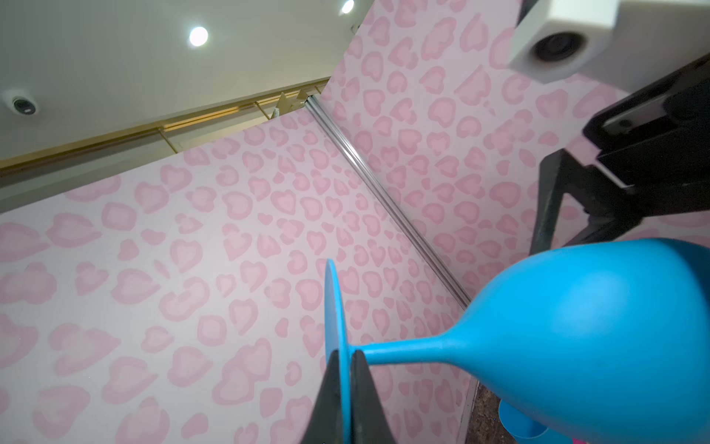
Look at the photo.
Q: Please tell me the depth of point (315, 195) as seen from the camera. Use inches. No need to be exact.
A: 29 in
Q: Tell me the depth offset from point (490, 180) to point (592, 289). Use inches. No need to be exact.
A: -23 in
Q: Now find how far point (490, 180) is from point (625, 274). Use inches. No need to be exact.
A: 26 in
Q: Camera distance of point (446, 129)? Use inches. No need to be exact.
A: 26 in
